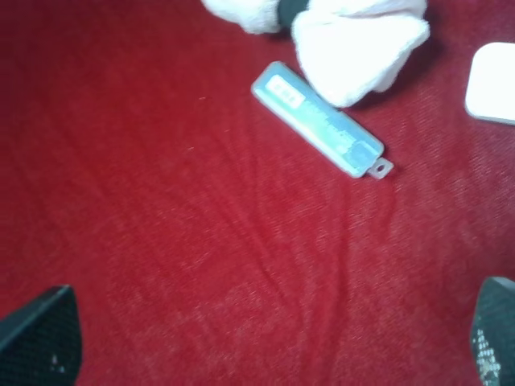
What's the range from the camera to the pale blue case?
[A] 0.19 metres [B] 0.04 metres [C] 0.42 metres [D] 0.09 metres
C
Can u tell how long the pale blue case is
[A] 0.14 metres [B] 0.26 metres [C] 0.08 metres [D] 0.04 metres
A
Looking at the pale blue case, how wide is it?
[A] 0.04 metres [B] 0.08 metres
A
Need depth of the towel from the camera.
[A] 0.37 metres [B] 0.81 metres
A
